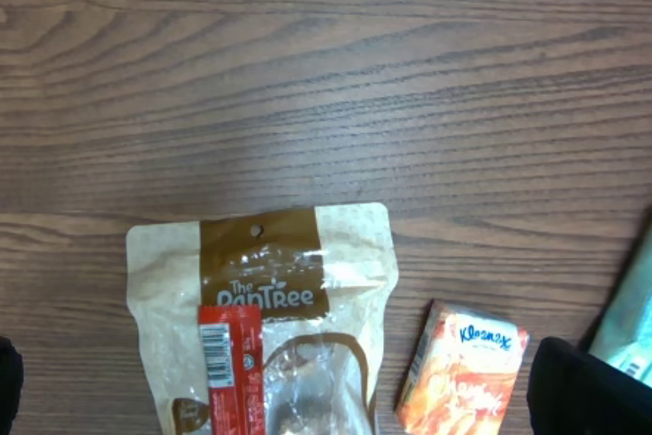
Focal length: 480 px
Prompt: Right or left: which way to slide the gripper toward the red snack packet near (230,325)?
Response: left

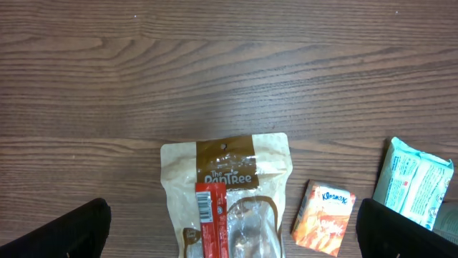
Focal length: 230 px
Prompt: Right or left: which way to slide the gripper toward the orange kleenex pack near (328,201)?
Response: right

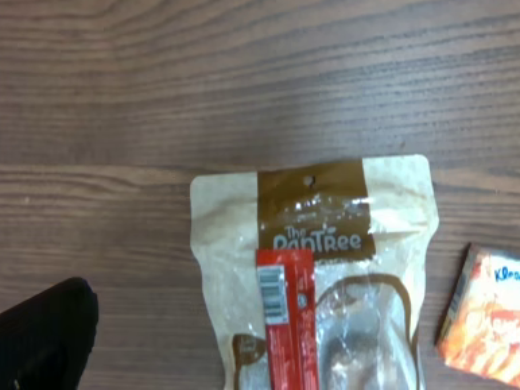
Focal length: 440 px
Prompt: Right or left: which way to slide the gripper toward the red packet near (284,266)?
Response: left

